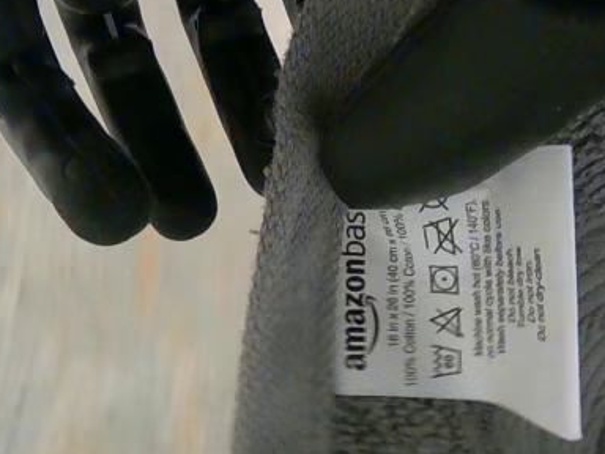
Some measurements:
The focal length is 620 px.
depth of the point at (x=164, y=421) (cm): 51.8
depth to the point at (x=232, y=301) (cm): 56.7
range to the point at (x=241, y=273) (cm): 57.9
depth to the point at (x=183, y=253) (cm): 57.5
